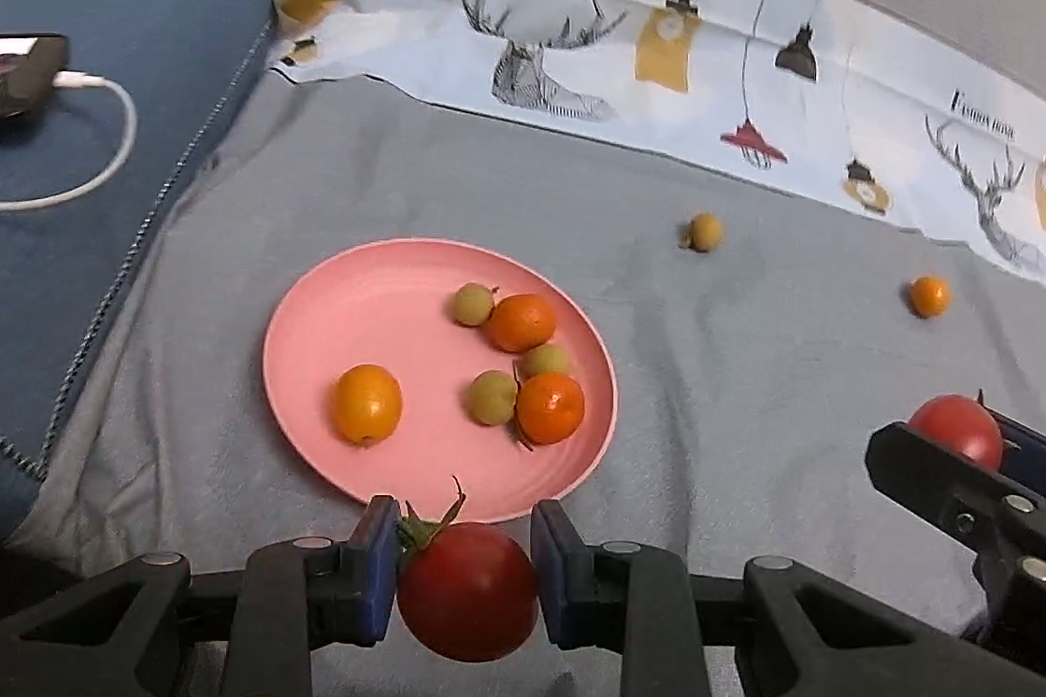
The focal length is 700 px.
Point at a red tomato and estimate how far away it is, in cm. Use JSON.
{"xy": [467, 591], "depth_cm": 12.6}
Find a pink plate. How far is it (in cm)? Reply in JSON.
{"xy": [339, 320], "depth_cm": 40.2}
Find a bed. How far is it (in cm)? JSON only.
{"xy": [769, 395], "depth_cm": 43.8}
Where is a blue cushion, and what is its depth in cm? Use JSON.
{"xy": [21, 302], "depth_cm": 25.4}
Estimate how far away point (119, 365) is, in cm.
33.7
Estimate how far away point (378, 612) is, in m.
0.102
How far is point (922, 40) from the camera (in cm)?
65.1
